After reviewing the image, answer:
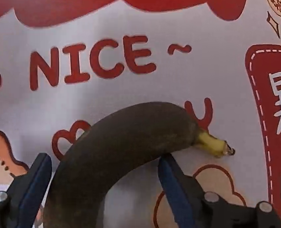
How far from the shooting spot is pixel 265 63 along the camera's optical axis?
165 millimetres

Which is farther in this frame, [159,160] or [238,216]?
[159,160]

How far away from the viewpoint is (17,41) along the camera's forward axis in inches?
5.15

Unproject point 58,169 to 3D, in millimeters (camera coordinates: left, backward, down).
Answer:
(44, -101, 31)

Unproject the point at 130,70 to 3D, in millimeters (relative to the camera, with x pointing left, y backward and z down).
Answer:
(7, -141, -31)

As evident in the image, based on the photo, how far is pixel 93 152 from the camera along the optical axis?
0.10m

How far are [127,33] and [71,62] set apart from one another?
4.8cm

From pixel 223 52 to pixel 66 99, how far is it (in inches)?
5.21

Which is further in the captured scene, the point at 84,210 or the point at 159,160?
the point at 159,160

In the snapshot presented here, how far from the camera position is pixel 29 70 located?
0.13m

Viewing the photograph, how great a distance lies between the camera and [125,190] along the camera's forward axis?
0.13 metres

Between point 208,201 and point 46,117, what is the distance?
0.364 ft

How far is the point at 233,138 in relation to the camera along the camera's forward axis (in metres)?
0.14

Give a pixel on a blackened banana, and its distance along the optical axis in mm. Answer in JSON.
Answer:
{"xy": [103, 167], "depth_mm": 100}

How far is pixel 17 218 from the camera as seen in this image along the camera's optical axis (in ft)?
0.20

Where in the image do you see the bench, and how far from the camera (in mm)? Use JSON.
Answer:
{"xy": [219, 75], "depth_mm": 152}

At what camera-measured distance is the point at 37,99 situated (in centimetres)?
12.7

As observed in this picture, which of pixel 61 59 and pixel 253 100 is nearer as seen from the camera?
pixel 61 59

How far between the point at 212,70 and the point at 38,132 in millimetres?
138
